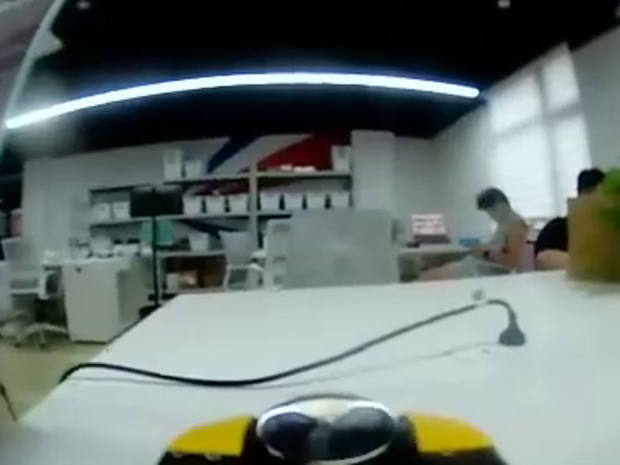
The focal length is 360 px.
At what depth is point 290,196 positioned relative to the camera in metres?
5.158

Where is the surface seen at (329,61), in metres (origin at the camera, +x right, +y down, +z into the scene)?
(0.189, -1.890, 3.539)

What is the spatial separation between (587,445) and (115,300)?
3.421 meters

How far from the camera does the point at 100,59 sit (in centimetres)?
267.9

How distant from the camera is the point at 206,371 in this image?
357 mm

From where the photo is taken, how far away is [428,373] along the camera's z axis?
32.7cm

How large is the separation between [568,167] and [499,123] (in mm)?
1321

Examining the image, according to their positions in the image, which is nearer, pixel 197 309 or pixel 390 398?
pixel 390 398

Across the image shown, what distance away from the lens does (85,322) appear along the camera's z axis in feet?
8.730

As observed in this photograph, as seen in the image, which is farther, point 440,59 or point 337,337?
point 440,59

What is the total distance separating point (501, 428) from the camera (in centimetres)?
20.0

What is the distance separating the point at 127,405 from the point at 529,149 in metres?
4.021

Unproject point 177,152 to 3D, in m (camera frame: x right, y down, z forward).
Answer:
(-2.028, -1.248, 5.024)

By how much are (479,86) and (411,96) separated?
1.134 meters

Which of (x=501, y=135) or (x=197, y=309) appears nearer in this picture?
(x=197, y=309)

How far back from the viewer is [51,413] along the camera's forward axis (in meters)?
0.220

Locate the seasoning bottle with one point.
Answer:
(326, 432)

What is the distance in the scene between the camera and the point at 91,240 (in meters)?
4.677
